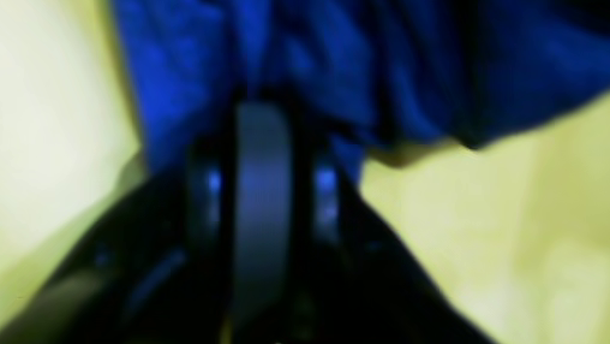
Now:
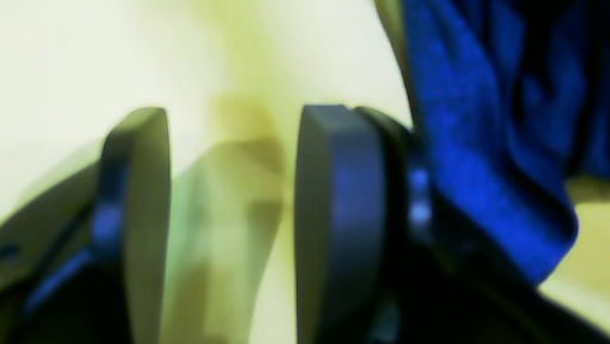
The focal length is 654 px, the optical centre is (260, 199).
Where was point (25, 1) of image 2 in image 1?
out of view
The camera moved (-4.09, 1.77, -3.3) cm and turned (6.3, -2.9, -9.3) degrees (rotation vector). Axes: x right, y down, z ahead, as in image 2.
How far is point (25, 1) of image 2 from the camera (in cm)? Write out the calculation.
In image 1: out of view, so can't triangulate
Depth by eye: about 12.2 cm
